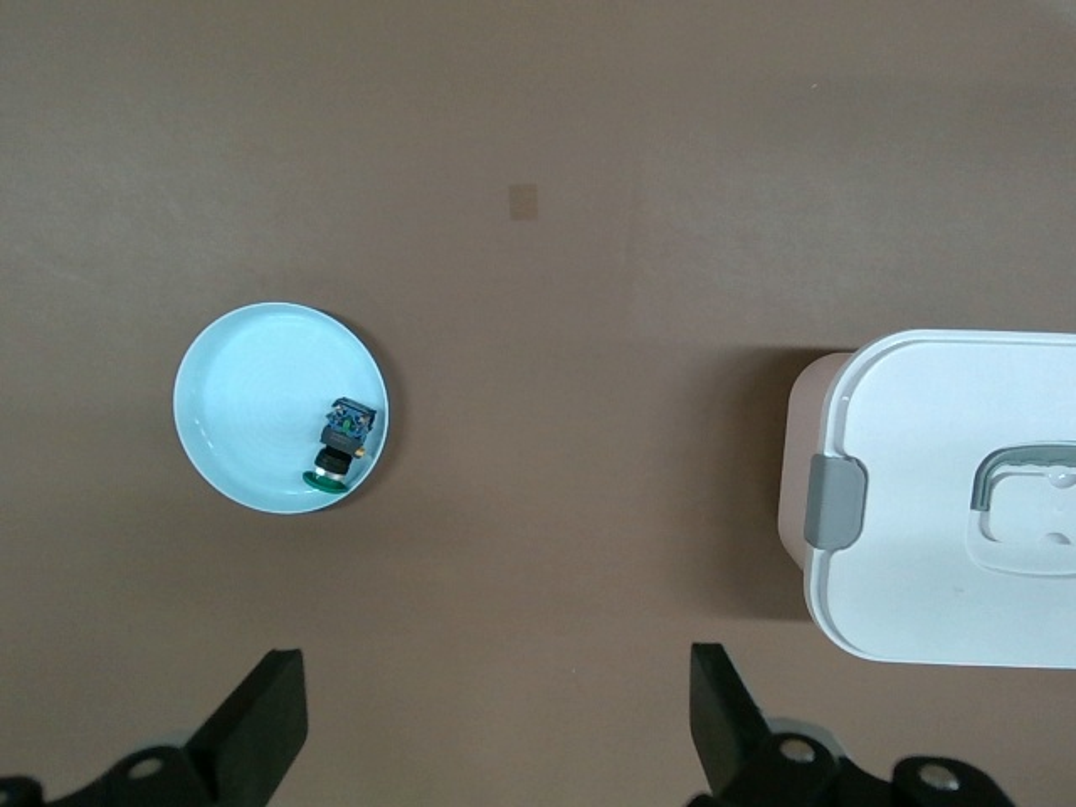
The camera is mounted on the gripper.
> Would a 40 centimetres slot accommodate the plate widthwise? True or false?
true
